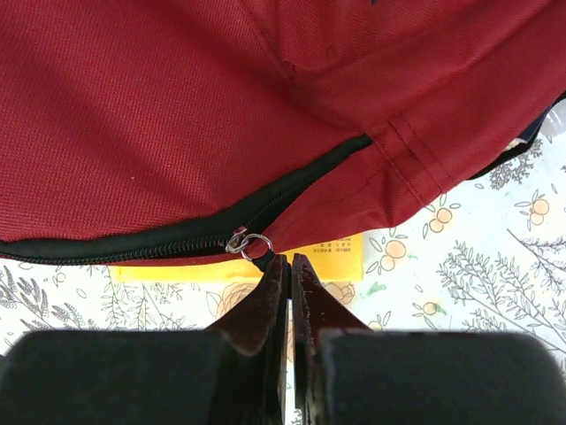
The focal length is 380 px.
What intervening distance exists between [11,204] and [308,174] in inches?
4.71

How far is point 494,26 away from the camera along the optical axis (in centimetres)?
16.7

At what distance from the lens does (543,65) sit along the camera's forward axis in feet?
0.54

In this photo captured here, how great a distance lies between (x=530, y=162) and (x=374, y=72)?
12.5 centimetres

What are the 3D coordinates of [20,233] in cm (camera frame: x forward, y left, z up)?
(14.2, 9.7, -0.8)

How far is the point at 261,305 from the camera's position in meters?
0.09

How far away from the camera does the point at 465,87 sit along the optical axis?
0.578 ft

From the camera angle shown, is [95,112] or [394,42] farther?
[394,42]

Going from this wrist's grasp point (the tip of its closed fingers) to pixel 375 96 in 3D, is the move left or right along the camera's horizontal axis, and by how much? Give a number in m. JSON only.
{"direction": "right", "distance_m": 0.042}

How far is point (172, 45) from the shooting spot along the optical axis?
15.7 centimetres

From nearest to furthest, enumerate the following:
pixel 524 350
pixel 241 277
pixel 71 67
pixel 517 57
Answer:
pixel 524 350, pixel 71 67, pixel 517 57, pixel 241 277

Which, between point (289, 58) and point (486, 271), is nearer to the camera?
point (289, 58)

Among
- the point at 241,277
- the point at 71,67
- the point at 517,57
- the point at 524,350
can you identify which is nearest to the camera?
the point at 524,350

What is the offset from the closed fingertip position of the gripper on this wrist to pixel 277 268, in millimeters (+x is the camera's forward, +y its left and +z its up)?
(-22, 5, 1)

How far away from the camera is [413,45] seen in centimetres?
17.9

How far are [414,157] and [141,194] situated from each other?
0.13 metres

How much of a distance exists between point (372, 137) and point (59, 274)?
208 mm

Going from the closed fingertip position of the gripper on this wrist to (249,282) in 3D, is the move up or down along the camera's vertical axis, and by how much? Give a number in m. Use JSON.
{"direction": "down", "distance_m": 0.023}

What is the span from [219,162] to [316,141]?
0.05 m

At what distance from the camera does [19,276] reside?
24.4 cm

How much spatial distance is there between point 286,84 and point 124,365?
0.579 feet

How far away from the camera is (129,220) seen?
0.15m

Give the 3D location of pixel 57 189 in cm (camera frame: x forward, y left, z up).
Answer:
(14.1, 8.3, 0.9)

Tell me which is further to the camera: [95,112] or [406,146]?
[406,146]

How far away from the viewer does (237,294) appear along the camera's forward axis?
0.24 m

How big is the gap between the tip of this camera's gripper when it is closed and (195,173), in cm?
5.3

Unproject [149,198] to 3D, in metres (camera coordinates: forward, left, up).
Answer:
(0.152, 0.052, 0.005)
